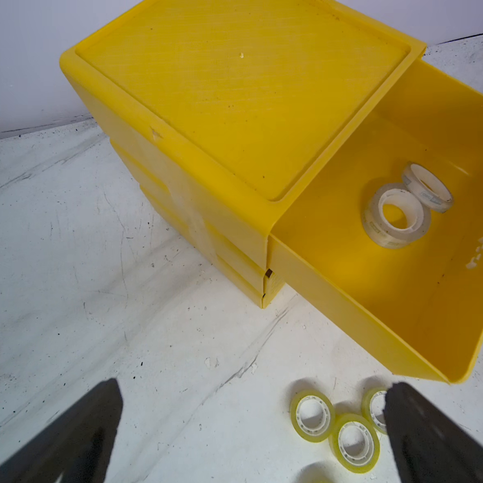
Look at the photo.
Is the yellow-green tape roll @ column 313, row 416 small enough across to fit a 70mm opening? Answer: yes
